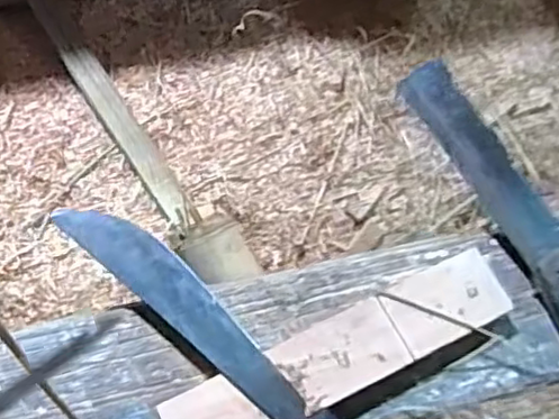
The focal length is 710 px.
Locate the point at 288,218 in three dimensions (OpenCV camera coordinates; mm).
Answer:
(8, 13, 995)

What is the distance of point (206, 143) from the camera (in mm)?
977

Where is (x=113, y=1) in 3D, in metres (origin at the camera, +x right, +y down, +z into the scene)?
(-0.235, -0.291, 0.997)

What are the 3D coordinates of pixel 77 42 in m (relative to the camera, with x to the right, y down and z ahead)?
(-0.279, -0.231, 0.965)

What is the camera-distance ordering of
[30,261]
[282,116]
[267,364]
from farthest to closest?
[282,116] → [30,261] → [267,364]

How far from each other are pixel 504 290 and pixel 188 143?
1.663ft

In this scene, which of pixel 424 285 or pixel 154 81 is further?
pixel 154 81

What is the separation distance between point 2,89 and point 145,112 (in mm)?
192

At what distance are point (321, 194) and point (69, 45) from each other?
15.92 inches

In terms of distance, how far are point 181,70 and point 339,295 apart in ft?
1.74

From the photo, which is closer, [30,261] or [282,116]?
[30,261]

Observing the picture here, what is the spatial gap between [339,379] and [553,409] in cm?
75.5

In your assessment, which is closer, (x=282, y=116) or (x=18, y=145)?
(x=18, y=145)

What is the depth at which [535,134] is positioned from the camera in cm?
117.6

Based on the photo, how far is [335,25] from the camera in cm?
110.1

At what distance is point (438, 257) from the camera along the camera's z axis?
1.938 ft

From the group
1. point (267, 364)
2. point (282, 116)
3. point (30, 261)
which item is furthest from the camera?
point (282, 116)

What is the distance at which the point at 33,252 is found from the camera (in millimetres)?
891

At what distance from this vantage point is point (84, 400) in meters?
0.49

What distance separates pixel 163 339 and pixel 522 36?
933 mm

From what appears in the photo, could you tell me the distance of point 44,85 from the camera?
3.029 ft

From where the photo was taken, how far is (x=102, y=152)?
3.046 ft

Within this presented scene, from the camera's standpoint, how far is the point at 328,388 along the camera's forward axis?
20.36 inches
